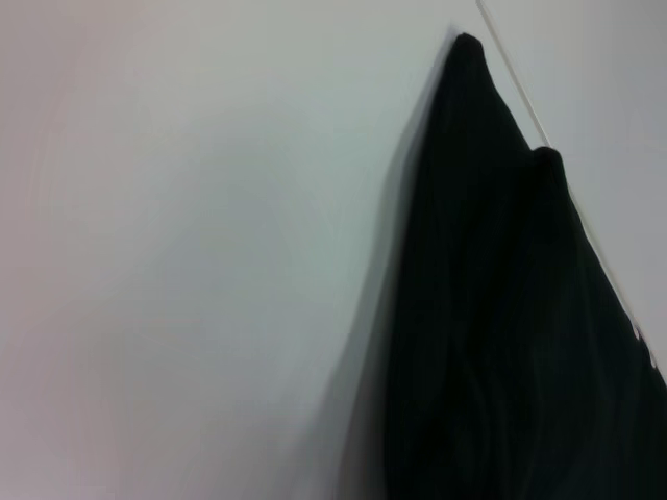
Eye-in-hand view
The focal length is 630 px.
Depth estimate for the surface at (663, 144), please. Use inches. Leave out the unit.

20.9

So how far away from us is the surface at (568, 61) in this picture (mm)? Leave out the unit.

380

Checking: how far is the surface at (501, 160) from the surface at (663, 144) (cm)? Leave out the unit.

32.4

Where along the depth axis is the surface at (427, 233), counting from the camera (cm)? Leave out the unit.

24.3

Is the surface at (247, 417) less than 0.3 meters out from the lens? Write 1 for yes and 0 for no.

1

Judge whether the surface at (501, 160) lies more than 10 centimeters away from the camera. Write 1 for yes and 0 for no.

1

